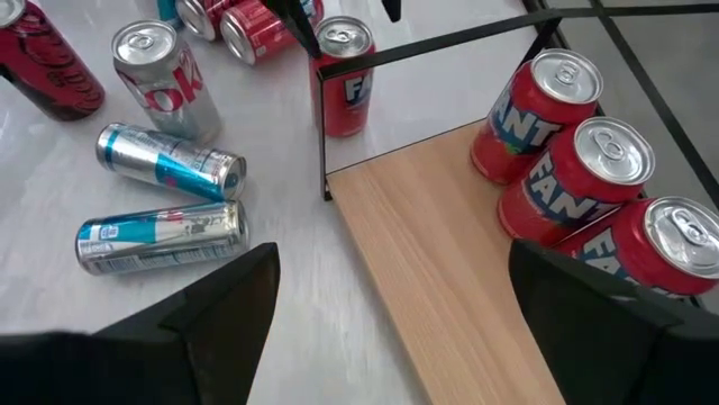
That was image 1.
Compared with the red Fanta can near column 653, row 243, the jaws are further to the left in the image.
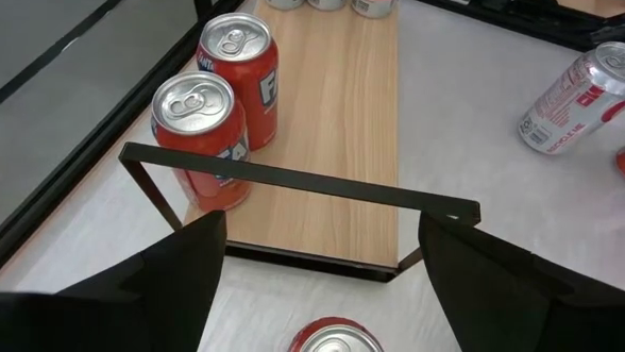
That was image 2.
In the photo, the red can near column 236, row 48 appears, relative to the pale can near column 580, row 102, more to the left.
